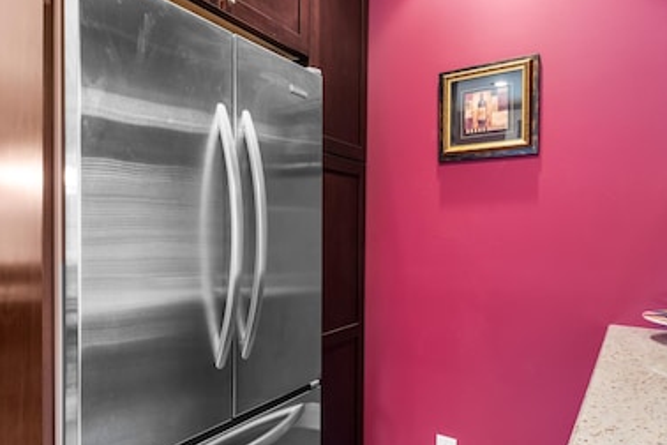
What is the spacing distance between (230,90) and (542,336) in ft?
4.39

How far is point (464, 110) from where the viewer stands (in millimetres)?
1938

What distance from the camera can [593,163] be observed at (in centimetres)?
176

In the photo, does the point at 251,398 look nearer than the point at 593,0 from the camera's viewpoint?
Yes

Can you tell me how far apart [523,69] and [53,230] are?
160 centimetres

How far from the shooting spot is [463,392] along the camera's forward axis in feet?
6.32

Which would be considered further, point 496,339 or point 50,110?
point 496,339

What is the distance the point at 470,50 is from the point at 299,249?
1021 millimetres

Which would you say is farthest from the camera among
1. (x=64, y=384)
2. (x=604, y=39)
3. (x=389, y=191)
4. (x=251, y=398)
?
(x=389, y=191)

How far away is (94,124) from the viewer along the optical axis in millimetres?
904

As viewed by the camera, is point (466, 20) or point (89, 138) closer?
point (89, 138)

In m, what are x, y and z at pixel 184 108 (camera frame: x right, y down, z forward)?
(-0.34, -0.25, 1.10)

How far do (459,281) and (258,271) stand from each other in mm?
932

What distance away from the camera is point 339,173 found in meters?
1.97

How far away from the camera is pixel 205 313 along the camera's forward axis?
3.76ft

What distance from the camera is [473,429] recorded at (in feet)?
6.23

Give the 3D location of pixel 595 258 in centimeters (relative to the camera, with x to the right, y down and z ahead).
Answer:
(85, 13, 175)

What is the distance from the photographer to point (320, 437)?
1698mm

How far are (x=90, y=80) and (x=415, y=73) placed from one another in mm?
1427

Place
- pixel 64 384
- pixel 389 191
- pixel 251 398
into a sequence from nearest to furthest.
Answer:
pixel 64 384, pixel 251 398, pixel 389 191

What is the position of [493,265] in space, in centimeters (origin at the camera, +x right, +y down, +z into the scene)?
(57, 16, 190)

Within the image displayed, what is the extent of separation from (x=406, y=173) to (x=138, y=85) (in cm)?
128

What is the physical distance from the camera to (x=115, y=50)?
952 millimetres
